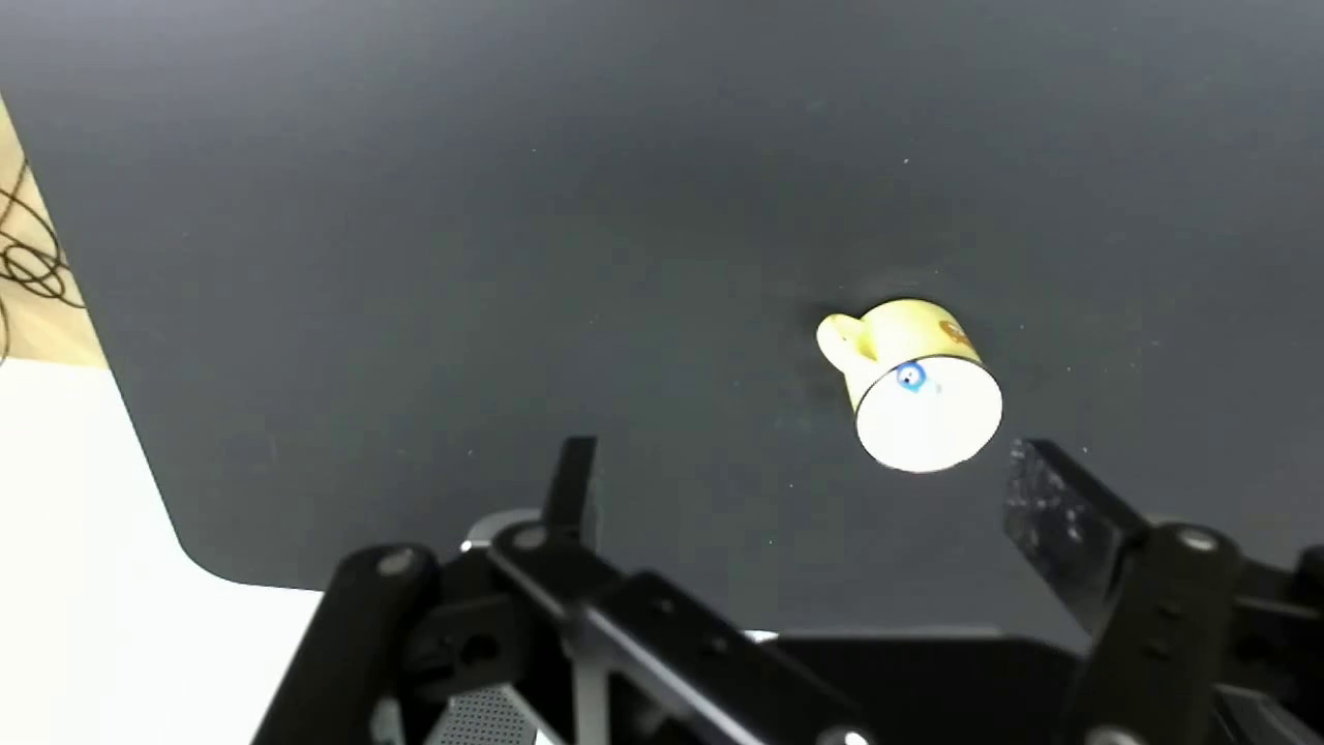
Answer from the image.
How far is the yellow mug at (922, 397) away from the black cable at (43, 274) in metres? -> 1.851 m
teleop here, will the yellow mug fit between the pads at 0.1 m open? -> yep
